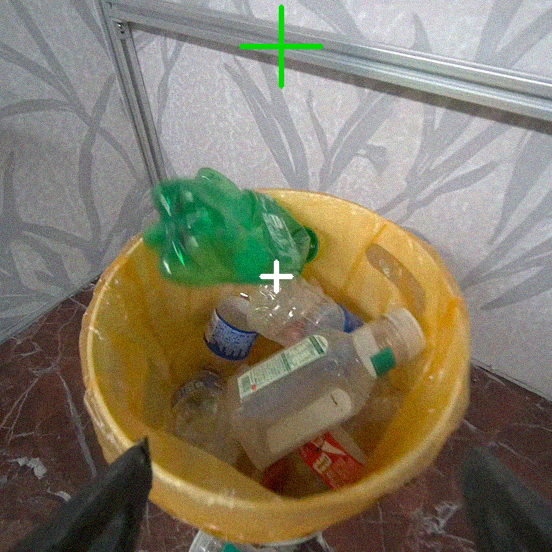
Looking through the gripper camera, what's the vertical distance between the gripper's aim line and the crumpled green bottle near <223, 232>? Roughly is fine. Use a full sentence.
On the wrist cam picture, the crumpled green bottle near <223, 232> is away from where the fingers aim, vertically, by 7 mm up.
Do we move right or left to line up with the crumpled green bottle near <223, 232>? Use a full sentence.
From the hand's current position, the crumpled green bottle near <223, 232> is to the left.
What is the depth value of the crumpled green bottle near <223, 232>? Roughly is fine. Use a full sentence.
The distance between the lens and the crumpled green bottle near <223, 232> is 253 mm.
